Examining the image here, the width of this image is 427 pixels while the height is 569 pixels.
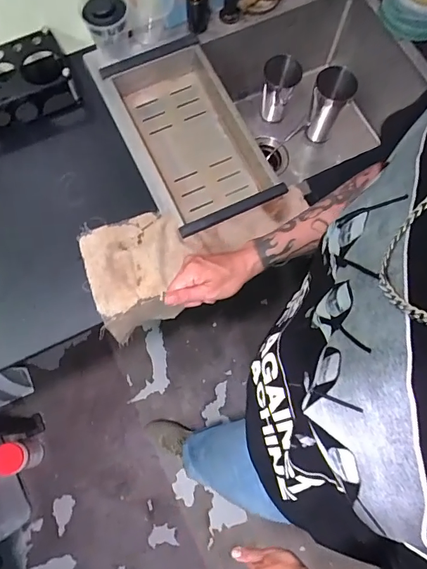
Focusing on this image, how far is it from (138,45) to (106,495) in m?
1.36

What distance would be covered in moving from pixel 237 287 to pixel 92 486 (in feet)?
3.93

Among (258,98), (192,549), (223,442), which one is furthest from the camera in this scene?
(192,549)

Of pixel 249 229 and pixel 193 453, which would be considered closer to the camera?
pixel 249 229

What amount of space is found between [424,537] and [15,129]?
82.3cm

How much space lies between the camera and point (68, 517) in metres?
1.42

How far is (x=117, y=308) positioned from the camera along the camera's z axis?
2.231 ft

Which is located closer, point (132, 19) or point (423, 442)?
point (423, 442)

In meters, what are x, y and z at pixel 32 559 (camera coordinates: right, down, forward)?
(-0.595, 0.906, 1.393)

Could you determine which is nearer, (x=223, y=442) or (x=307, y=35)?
(x=223, y=442)

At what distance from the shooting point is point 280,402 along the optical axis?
1.542 ft

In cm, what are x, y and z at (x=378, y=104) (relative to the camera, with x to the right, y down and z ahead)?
(39.7, -43.3, 101.9)

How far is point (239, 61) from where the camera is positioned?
0.90 m

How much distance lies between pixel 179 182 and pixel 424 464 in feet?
2.19

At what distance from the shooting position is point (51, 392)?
1505 millimetres

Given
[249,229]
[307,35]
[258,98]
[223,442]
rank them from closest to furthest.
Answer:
1. [249,229]
2. [223,442]
3. [307,35]
4. [258,98]

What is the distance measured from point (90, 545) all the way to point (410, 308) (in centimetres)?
152.9

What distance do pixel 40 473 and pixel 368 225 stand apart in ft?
4.95

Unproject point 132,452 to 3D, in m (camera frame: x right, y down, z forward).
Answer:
(-0.284, 0.589, 1.489)

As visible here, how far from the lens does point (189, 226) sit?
2.339 ft

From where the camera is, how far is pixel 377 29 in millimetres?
928

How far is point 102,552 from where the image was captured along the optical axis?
139.8 centimetres

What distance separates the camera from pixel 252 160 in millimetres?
821
